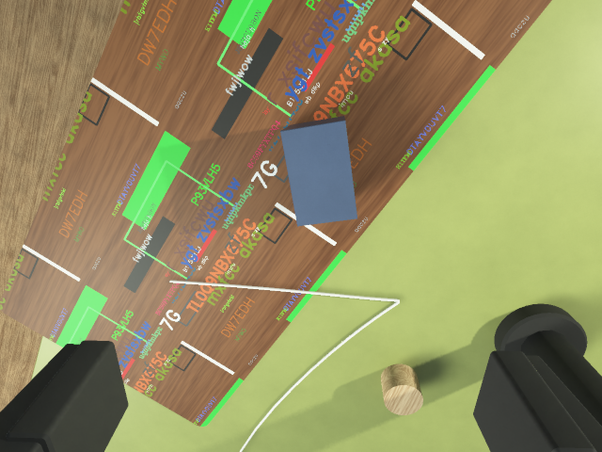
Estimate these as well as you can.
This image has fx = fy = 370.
If I drew a straight line from point column 100, row 304 to the block at column 320, row 170, how long would it be?
(a) 349 millimeters
(b) 655 millimeters
a
what is distance of the block at column 320, row 170 to the camera
(a) 160 millimeters
(b) 317 millimeters
b
Distance of the cylinder at column 401, row 390 from the lens?
(a) 1503 millimeters
(b) 429 millimeters
(c) 651 millimeters
(d) 990 millimeters
b
depth of point column 479, row 20
(a) 328 millimeters
(b) 480 millimeters
a
I want to know how far point column 552, row 34 is from the camera.
(a) 148 millimeters
(b) 99 millimeters
(c) 220 millimeters
(d) 328 millimeters
d
